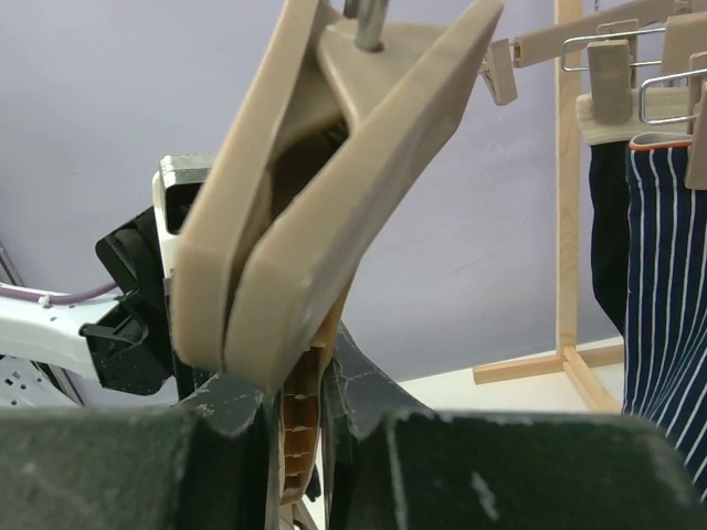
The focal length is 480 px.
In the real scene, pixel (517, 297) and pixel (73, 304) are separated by 66.2 centimeters, point to point.
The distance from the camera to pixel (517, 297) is 81.3 centimeters.
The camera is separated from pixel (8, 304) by 39.1 centimeters.
